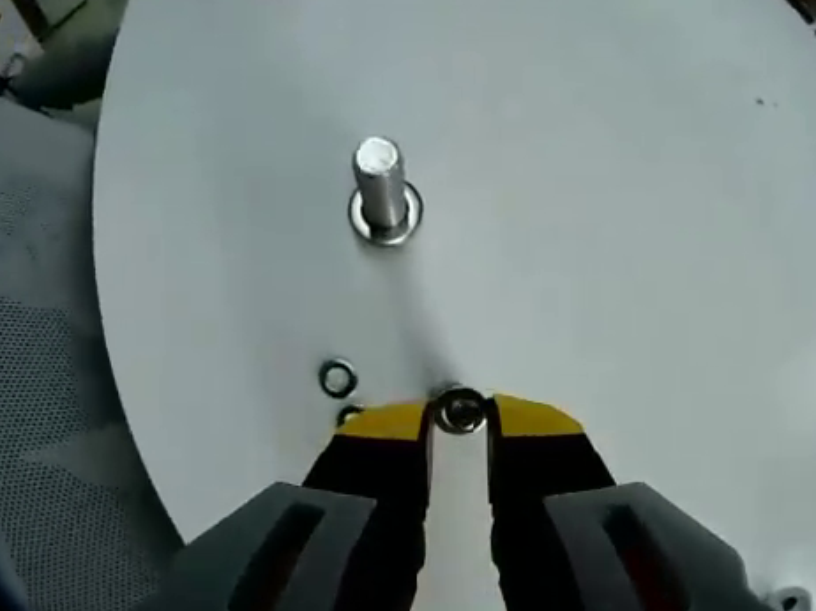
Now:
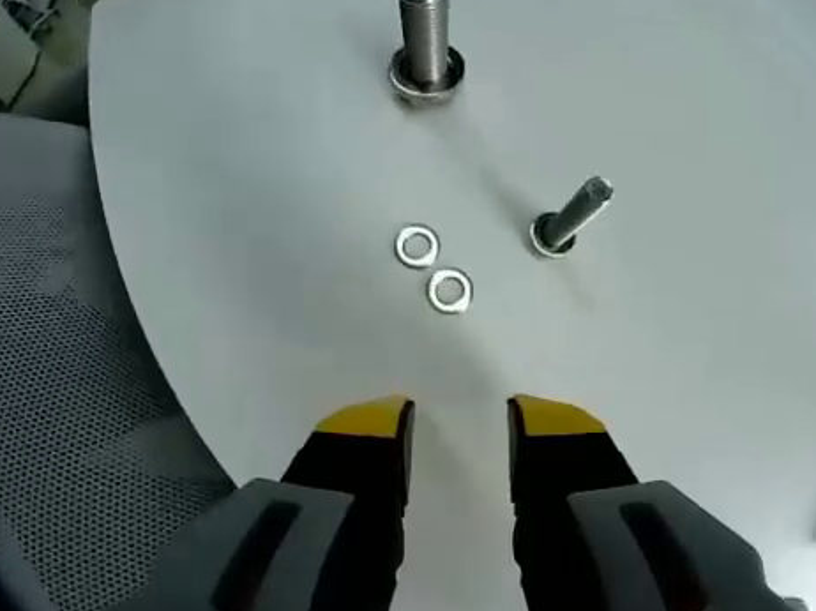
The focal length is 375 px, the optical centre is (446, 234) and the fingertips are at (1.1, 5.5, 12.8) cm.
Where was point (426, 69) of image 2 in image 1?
[381, 218]
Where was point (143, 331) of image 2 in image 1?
[107, 354]
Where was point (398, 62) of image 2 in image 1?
[358, 201]
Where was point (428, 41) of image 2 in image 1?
[384, 199]
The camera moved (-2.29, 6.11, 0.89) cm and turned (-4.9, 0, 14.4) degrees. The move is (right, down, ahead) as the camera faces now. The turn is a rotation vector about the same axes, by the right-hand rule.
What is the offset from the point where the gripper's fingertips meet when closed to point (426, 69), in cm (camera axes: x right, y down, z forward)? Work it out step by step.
Same point in image 1: (381, 218)
Lens distortion: too large to triangulate
Estimated depth ≈ 15.7 cm
Right of the camera ≈ -0.9 cm
Down from the camera ≈ -7.4 cm
From the fingertips = (right, down, depth) - fingertips = (-0.9, -7.4, 15.7) - (1.1, 5.5, 12.8) = (-2.0, -12.9, 2.9) cm
Between the fingers? no
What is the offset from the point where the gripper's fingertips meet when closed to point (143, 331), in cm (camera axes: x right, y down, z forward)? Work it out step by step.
Same point in image 1: (107, 354)
Lens distortion: too large to triangulate
Estimated depth ≈ 14.8 cm
Right of the camera ≈ -16.3 cm
Down from the camera ≈ 5.2 cm
From the fingertips = (right, down, depth) - fingertips = (-16.3, 5.2, 14.8) - (1.1, 5.5, 12.8) = (-17.4, -0.3, 2.0) cm
Between the fingers? no
